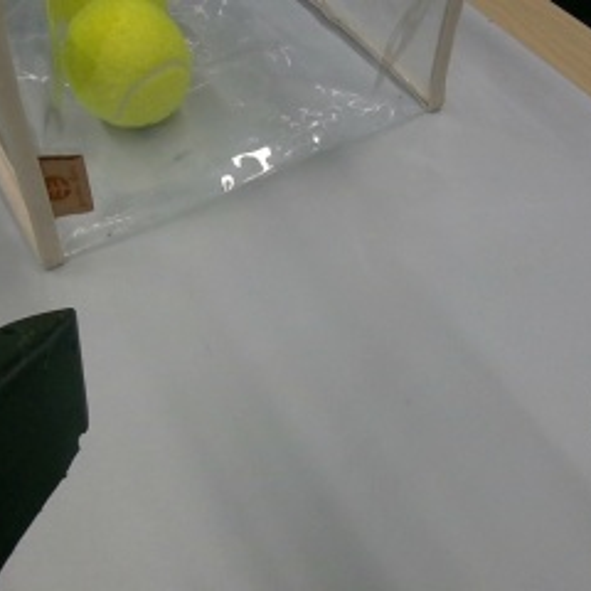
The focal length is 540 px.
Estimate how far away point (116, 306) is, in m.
0.250
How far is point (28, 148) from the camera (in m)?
0.211
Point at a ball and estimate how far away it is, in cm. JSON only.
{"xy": [126, 62], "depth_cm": 26.4}
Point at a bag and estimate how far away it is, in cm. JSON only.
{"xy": [267, 112], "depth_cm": 32.5}
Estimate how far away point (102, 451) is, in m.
0.214
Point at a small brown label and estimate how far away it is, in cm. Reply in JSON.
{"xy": [65, 185], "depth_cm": 23.2}
